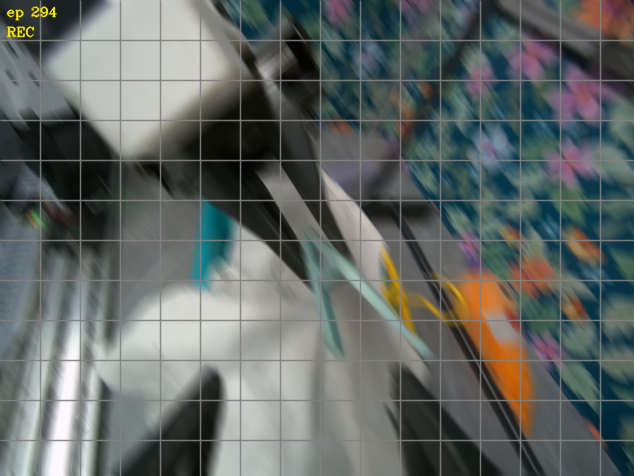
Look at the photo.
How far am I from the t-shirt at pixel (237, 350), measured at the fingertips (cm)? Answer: About 14.0cm.
